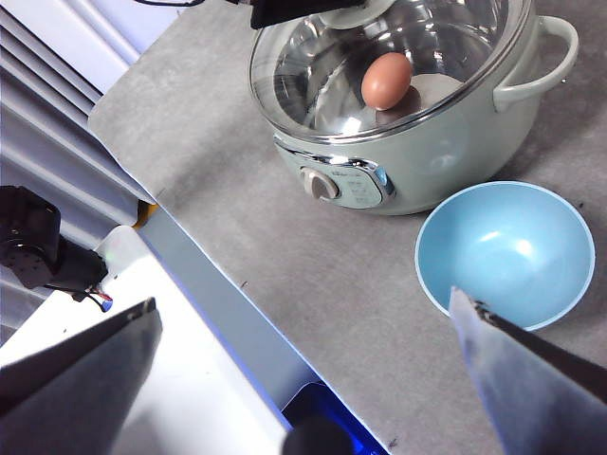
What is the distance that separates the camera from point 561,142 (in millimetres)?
388

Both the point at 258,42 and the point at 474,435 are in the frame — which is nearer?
the point at 474,435

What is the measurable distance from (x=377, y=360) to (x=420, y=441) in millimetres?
69

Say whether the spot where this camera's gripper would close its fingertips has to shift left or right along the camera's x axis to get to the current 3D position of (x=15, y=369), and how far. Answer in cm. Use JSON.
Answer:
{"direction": "left", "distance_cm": 5.8}

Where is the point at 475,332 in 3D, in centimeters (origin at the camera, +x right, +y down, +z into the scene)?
(4.6, 3.0, 11.9)

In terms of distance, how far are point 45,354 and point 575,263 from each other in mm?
318

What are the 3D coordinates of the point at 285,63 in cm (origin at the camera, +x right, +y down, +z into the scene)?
(-2.6, -16.2, 42.4)

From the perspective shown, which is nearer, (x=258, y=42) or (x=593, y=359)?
(x=593, y=359)

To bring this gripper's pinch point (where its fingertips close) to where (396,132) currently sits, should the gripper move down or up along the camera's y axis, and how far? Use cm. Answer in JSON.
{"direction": "up", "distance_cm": 9.3}

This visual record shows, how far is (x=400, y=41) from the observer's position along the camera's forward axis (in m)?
0.453

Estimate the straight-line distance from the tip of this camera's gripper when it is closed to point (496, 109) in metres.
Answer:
0.248

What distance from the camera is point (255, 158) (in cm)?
55.0

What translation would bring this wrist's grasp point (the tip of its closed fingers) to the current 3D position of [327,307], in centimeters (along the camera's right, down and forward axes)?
(1.6, 5.3, 27.9)

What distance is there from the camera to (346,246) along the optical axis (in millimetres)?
434

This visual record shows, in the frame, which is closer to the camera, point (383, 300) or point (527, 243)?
point (527, 243)

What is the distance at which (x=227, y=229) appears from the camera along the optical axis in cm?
51.3

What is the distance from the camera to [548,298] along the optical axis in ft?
1.020

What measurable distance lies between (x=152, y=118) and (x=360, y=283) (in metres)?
0.475

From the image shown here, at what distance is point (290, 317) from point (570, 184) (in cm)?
27.9

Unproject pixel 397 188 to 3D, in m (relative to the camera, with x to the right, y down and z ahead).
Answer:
(0.071, -0.031, 0.351)

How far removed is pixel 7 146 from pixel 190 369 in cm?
118.0

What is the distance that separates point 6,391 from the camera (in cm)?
7.5

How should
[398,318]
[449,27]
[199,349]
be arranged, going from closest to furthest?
1. [398,318]
2. [449,27]
3. [199,349]

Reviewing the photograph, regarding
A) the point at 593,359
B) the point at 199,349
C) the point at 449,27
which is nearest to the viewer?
the point at 593,359

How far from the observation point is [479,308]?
123mm

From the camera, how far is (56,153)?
55.37 inches

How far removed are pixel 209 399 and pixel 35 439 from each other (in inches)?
14.96
